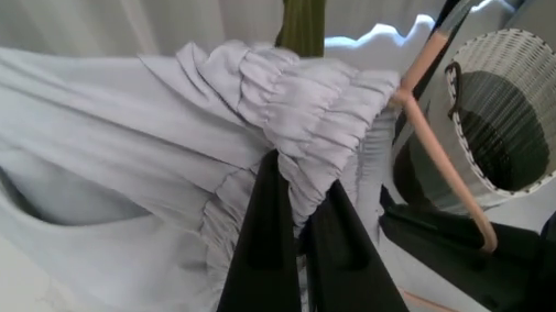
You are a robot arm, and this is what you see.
Comparing the point at x=542, y=160 with the point at x=428, y=2, the nearer to the camera is the point at x=542, y=160.
Comparing the point at x=427, y=196 with the point at x=341, y=48, the nearer to the camera is the point at x=427, y=196.
The point at x=457, y=310 is at a depth of 42.3 in.
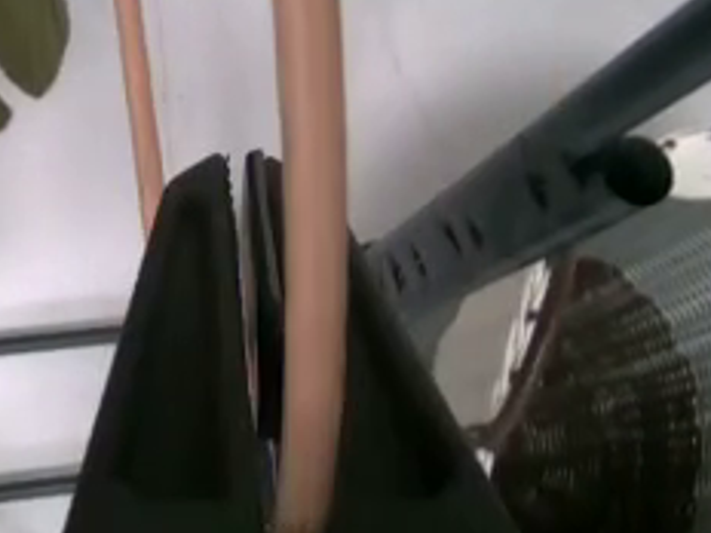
Comparing the point at x=473, y=387 with the point at x=688, y=510, the nearer to the camera is the point at x=473, y=387.
Comparing the point at x=516, y=237 with the point at x=387, y=90, the nearer to the camera is the point at x=516, y=237.
The point at x=586, y=133 is at a depth of 13.2 in.
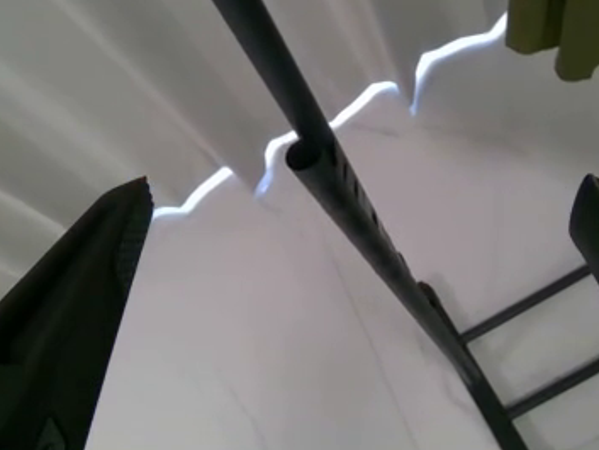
Comparing the point at x=117, y=55 with the point at x=189, y=208, the nearer to the camera is the point at x=117, y=55.
Comparing the point at x=248, y=170 with the point at x=594, y=165, the nearer to the camera is the point at x=594, y=165.
The point at x=285, y=260 is at a depth of 48.1 in.
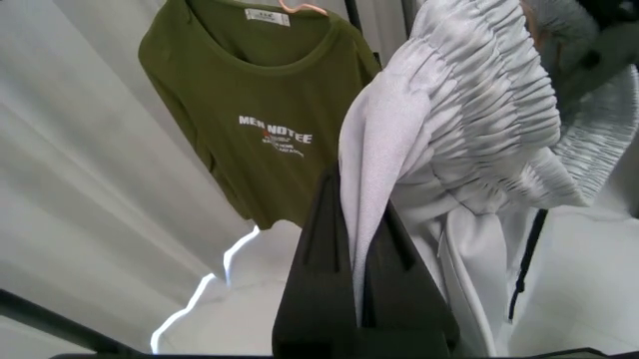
Comparing the point at x=220, y=234 with the point at x=37, y=178, the nearer to the camera is the point at x=37, y=178.
Comparing the point at x=229, y=329 with the point at x=567, y=328, the nearer to the camera is the point at x=567, y=328.
The point at x=81, y=121 is at a depth of 35.2 in.
